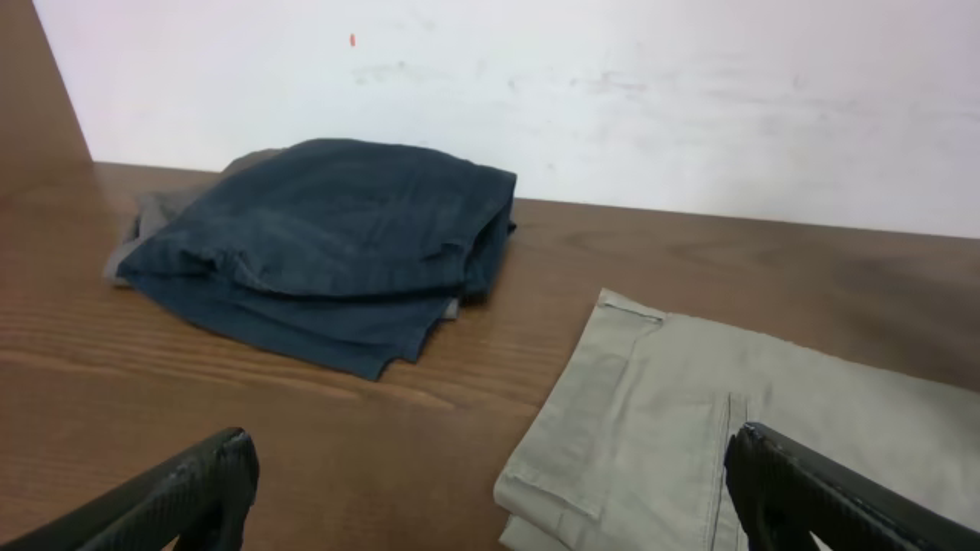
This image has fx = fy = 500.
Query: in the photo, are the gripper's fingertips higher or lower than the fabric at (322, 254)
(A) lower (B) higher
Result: (A) lower
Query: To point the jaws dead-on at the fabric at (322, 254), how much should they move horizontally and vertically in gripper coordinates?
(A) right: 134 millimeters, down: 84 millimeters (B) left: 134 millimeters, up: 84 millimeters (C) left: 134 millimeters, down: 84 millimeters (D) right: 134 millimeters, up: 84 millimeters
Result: (C) left: 134 millimeters, down: 84 millimeters
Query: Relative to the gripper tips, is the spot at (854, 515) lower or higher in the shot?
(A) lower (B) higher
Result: (A) lower
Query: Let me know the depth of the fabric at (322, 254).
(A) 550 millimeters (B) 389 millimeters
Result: (B) 389 millimeters
